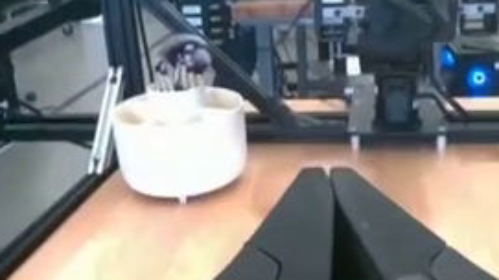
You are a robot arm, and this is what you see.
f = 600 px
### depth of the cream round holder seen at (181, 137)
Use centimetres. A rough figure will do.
Approximately 61 cm.

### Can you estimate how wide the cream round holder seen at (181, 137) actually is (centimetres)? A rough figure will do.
Approximately 14 cm.

